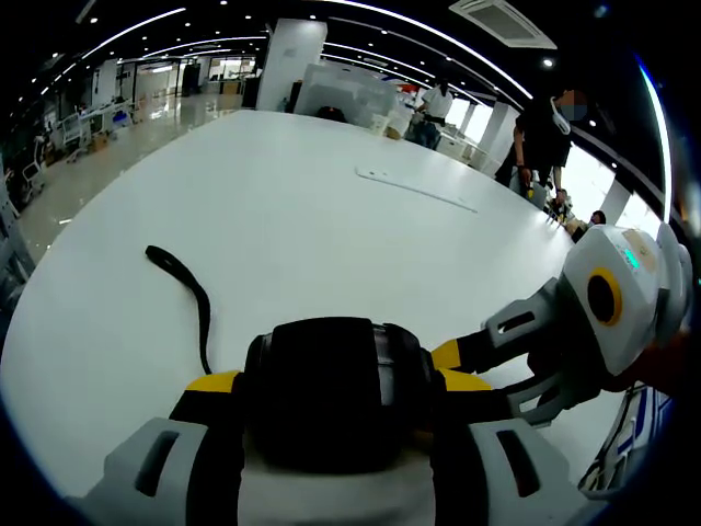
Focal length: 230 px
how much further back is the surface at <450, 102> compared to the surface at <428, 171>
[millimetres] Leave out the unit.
1445
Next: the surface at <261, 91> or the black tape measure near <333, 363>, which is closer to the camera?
black tape measure near <333, 363>
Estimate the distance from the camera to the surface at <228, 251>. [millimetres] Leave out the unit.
201
